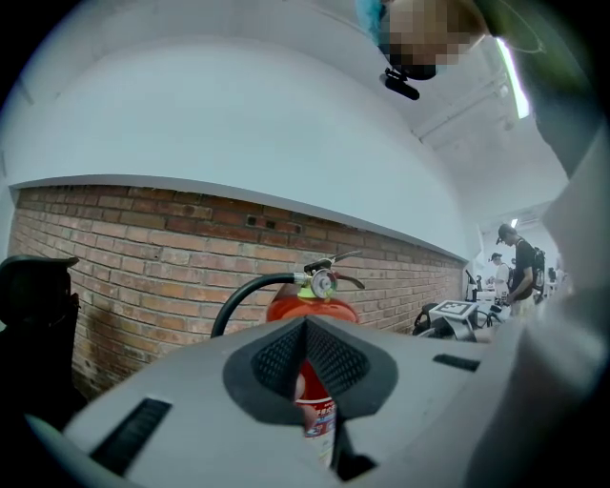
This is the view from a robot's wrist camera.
Please give distance of the point at (373, 294) from the point at (210, 220). Measure in centimeters. Reply in plain English. Answer: The distance is about 86.5 centimeters.
Which object has the greater depth, the point at (305, 344) or the point at (210, 220)? Reply in plain English. Answer: The point at (210, 220).
Guess how far the point at (363, 121) is from the lens. Measure in centimeters. Reply in plain English. Answer: It's 72.3 centimeters away.
how far away is the point at (202, 248) from the camera in this shot
Measure in centimeters. Reply in plain English. Answer: Roughly 46.0 centimeters from the viewpoint.
